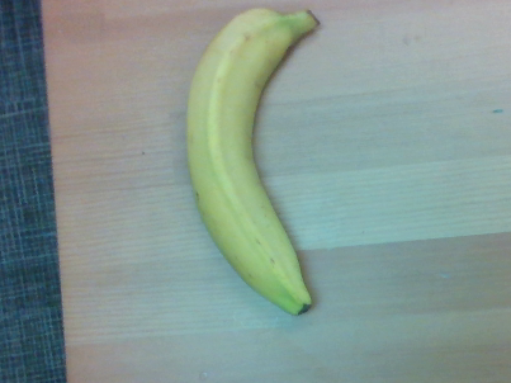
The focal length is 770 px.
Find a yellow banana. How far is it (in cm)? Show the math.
Position in the image: (236, 164)
Opposite edges: (247, 283), (253, 9)
Size in pixels = √((253 − 247)² + (283 − 9)²) = 274 px
Actual size ≈ 15.1 cm
Distance = focal length × actual size ÷ size in pixels = 770 × 15.1 ÷ 274 = 42.4 cm
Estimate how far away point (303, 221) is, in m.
0.440
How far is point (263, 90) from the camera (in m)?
0.444
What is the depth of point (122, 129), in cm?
44.7
